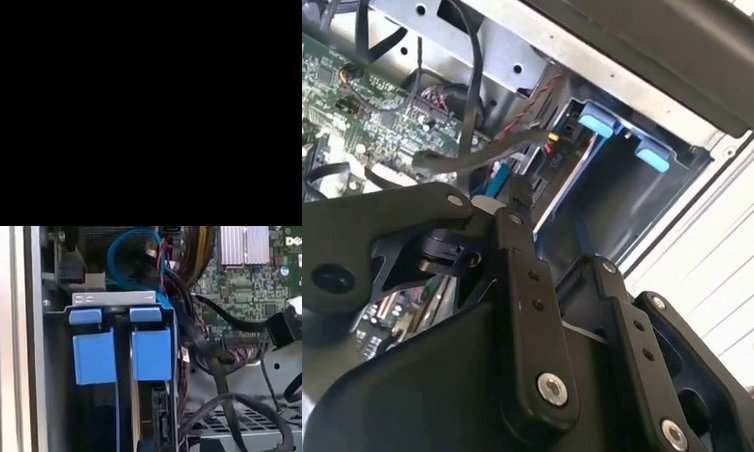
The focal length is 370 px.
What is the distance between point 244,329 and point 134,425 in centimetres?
16.7

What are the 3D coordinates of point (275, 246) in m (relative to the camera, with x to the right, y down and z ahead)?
(0.114, -0.085, 0.340)

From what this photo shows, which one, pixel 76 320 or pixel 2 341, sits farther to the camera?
pixel 2 341

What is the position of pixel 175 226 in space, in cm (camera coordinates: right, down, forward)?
(2.2, -9.9, 32.6)

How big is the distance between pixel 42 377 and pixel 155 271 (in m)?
0.12

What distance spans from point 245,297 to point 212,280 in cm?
3.4

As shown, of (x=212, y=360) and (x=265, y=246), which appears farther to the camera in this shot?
(x=265, y=246)

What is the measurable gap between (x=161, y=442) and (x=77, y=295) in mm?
92

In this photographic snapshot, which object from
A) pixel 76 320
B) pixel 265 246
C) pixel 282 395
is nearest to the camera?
pixel 76 320

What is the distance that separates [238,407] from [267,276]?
12.3 centimetres

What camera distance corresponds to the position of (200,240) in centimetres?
25.9

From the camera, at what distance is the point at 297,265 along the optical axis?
1.121 feet

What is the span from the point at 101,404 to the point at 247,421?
5.02 inches

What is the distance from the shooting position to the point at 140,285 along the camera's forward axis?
256 mm

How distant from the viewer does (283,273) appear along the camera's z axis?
333 mm

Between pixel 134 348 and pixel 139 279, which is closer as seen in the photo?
pixel 134 348

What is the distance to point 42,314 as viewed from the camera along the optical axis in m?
0.18

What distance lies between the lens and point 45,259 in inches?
8.20

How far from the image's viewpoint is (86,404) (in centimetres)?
32.3

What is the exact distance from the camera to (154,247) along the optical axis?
263 mm

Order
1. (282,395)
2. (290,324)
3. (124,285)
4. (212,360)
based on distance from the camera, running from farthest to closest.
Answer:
(282,395), (124,285), (212,360), (290,324)

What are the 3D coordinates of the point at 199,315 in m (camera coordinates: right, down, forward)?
(0.044, -0.021, 0.336)

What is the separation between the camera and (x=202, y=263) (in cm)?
26.6
